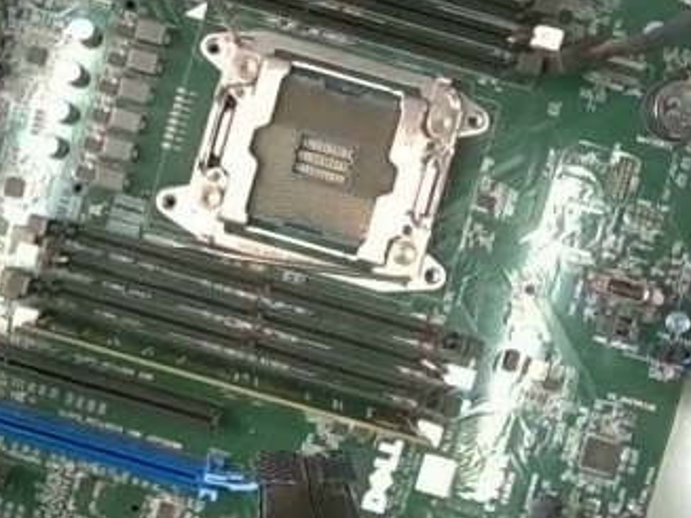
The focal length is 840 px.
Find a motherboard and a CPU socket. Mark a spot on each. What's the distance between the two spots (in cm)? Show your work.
Motherboard: pixel (252, 182), depth ≈ 28.7 cm
CPU socket: pixel (328, 149), depth ≈ 28.7 cm
Gap across the image ≈ 2.9 cm
Depth gap = 28.7 - 28.7 = 0.0 cm
Distance = sqrt(gap across the image^2 + depth gap^2) = sqrt(2.9^2 + 0.0^2) = 2.9 cm
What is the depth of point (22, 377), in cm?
28.7
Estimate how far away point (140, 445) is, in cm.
29.1
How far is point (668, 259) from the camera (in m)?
0.289
